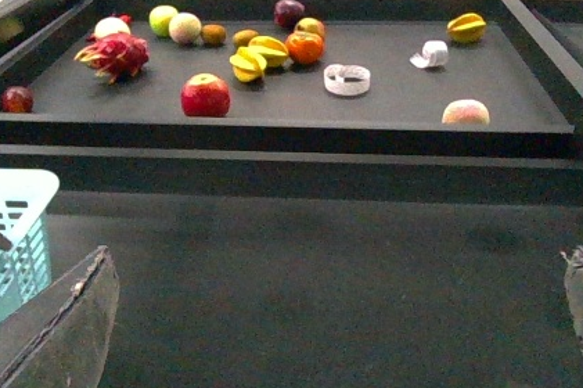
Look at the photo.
how long the dragon fruit near (115, 54) is?
=> 5.2 in
The dragon fruit near (115, 54): how wide?
=> 3.6 in
In this picture, how far from the camera is the red fruit near (288, 11)?
=> 56.5 in
What's the distance from my viewpoint to the red apple near (205, 96)?
=> 40.1 in
